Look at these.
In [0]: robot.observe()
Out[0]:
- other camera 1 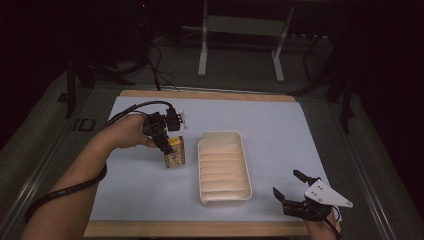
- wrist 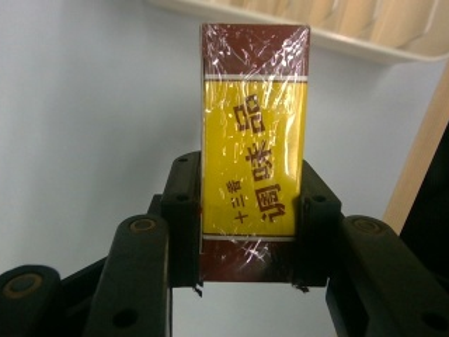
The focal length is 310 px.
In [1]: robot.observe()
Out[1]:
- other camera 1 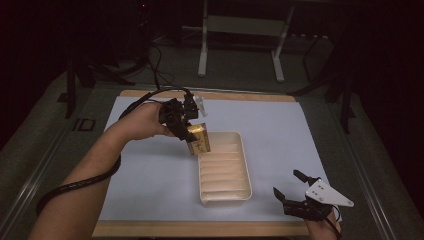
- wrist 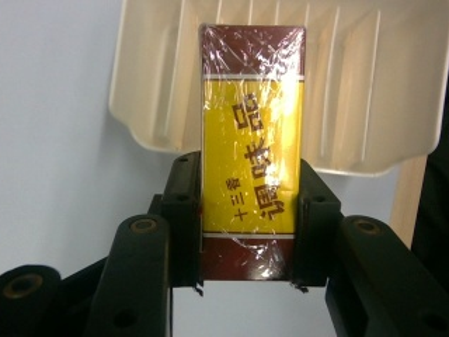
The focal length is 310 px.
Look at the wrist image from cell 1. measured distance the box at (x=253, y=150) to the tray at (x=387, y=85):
246 millimetres
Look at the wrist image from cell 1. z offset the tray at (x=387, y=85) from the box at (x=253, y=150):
192 millimetres
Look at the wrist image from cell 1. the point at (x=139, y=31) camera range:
246 millimetres
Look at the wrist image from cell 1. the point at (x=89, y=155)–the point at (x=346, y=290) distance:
295 millimetres
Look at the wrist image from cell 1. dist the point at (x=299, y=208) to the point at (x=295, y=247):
11 millimetres
